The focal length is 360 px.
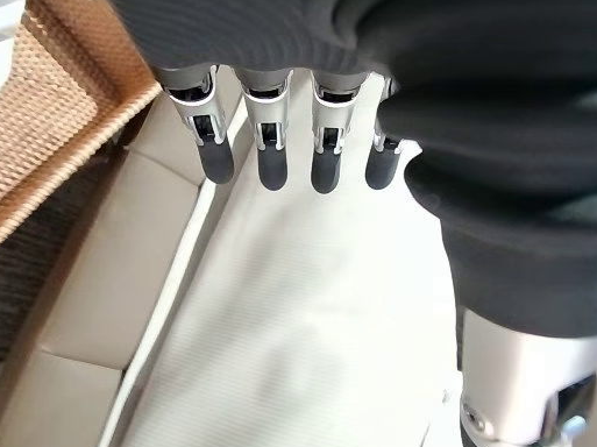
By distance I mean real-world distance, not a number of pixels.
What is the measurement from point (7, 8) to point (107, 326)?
12.09 inches

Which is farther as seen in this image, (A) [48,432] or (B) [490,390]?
(A) [48,432]

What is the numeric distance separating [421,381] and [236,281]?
226 mm

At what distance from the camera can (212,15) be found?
0.07 m

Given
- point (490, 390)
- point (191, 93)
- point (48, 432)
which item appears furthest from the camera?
point (48, 432)

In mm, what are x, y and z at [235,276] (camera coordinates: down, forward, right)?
(52, 352, -62)

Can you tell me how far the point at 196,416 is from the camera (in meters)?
0.29

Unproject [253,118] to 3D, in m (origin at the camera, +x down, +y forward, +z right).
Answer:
(-0.041, 0.148, -0.018)

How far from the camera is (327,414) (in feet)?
0.97

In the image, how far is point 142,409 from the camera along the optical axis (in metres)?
0.32

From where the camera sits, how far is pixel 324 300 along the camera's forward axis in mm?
334

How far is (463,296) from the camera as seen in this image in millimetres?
71

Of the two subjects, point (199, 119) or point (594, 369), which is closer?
point (594, 369)

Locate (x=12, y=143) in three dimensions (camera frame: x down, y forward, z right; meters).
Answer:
(-0.081, 0.374, -0.293)

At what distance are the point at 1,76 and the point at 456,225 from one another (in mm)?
469

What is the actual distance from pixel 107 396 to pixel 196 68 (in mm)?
322

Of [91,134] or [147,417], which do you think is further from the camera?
[91,134]

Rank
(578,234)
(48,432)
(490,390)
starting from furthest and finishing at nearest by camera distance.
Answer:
(48,432), (490,390), (578,234)

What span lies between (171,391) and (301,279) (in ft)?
0.51

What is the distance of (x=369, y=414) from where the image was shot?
317mm

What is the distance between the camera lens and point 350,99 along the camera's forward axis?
0.14 metres

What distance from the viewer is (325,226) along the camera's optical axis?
0.36m

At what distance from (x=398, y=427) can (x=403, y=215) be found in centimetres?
22.0
